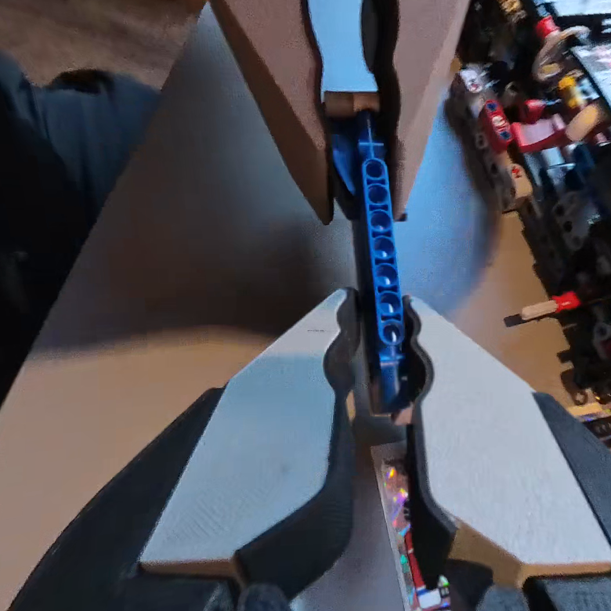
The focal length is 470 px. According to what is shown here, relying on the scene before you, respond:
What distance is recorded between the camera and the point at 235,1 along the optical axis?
12.9 cm

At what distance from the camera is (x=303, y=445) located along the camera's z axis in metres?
0.081

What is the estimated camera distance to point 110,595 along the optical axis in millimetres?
62

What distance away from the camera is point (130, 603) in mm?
60

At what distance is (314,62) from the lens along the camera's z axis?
134mm

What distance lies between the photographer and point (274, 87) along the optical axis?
13.6cm

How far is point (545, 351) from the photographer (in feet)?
0.613

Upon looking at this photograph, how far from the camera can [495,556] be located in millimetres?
58

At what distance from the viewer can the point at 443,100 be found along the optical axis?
239mm
